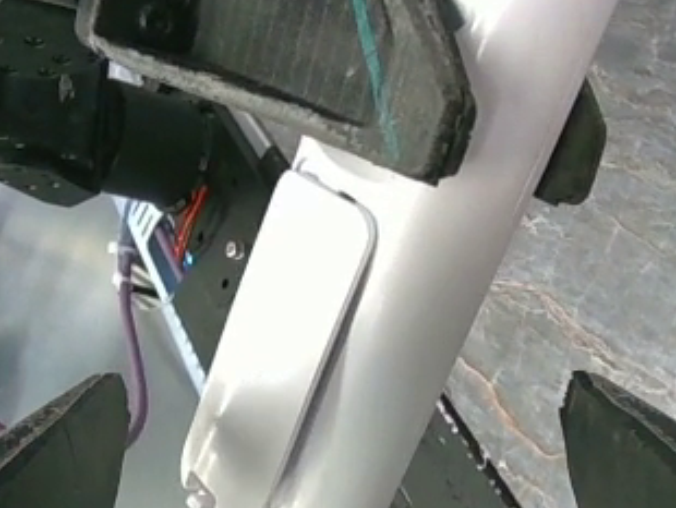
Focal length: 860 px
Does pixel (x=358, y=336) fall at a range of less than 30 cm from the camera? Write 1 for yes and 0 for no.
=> 1
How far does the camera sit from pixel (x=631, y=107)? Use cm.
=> About 30 cm from the camera.
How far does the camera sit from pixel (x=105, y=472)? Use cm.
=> It's roughly 14 cm from the lens.
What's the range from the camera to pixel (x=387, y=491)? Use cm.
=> 14 cm, roughly.
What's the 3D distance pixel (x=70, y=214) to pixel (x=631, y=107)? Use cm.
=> Straight line: 45 cm.
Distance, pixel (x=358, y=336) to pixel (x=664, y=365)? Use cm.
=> roughly 18 cm
